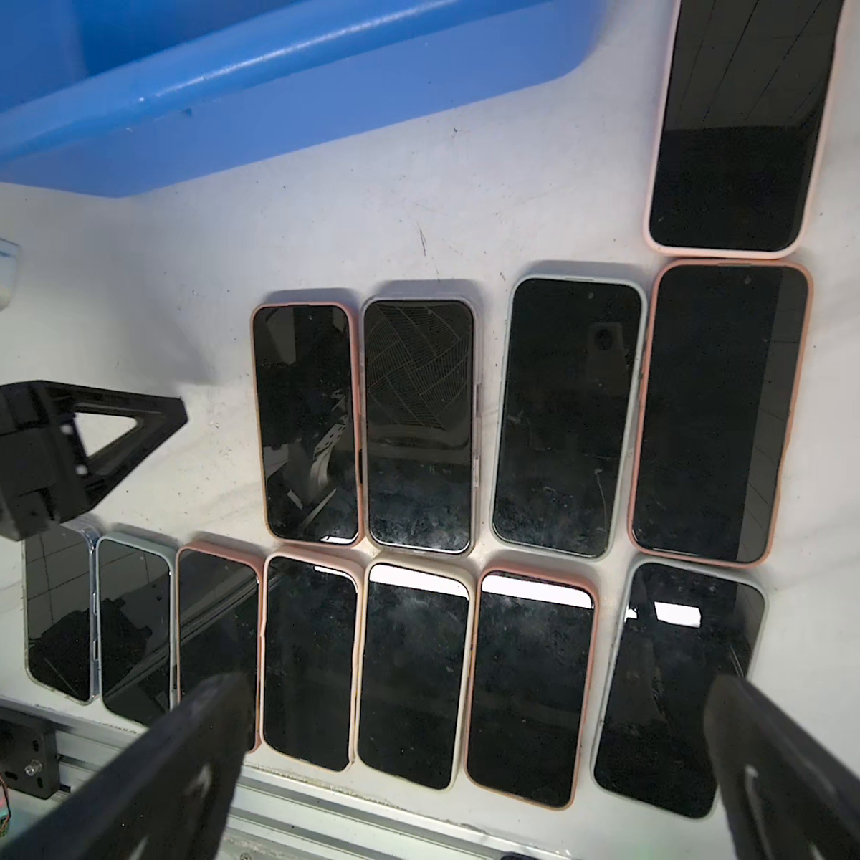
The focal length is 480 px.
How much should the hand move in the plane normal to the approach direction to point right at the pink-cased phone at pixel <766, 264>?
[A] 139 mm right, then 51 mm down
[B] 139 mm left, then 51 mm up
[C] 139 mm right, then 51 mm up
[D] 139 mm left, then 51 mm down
[C]
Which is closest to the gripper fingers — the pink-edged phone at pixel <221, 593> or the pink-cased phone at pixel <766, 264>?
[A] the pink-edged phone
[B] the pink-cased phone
[B]
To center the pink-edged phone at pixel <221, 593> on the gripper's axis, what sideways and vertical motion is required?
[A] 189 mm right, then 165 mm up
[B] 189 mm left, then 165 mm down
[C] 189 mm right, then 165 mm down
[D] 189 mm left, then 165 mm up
[B]
